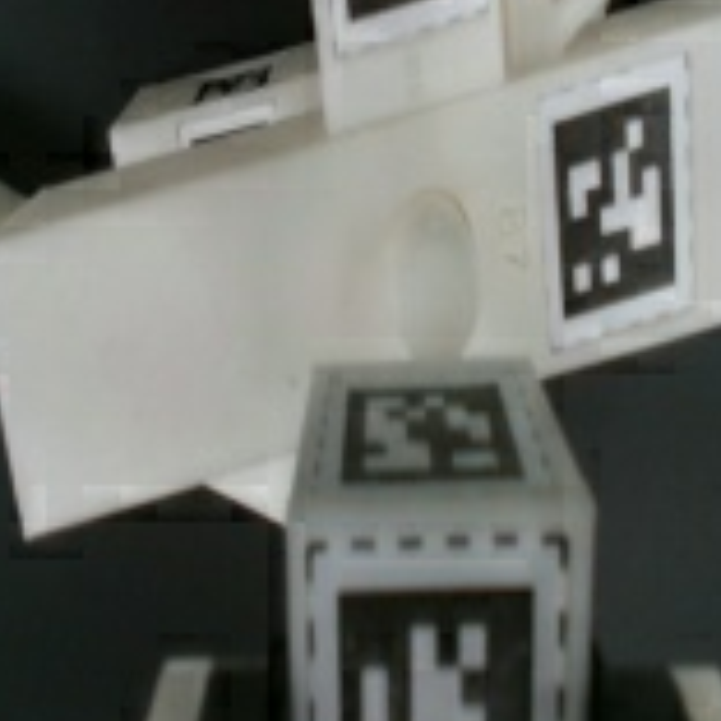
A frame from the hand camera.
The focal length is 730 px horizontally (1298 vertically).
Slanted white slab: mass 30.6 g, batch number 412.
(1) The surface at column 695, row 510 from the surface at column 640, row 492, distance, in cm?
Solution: 1.9cm
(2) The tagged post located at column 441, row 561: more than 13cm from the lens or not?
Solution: no
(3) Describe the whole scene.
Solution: A wide, off-white slab lies at a slant across the view, with an oval recess in its face and a square marker on its right side. In front of it stands a blocky grey-white piece with markers on its top and front, and more pale parts sit behind the slab. The background is dark.
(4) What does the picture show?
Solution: It shows white parts with black-and-white square markers stuck on them, against a dark background.
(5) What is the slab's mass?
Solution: 30.6 g
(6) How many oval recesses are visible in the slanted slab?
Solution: There is one oval recess.
